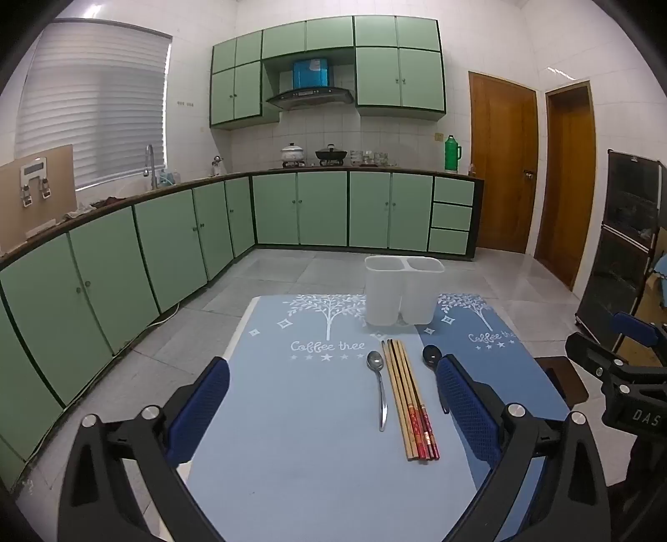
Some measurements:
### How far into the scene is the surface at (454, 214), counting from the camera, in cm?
About 202.2 cm.

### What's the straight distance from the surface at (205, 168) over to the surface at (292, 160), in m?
It comes to 0.951 m.

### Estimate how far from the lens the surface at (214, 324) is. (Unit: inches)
Its depth is about 53.9 in.

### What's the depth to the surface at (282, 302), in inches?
About 23.2 in from the camera.

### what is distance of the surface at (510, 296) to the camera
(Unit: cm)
Somewhere near 159.5 cm.

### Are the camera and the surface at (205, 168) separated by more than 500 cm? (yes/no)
No.

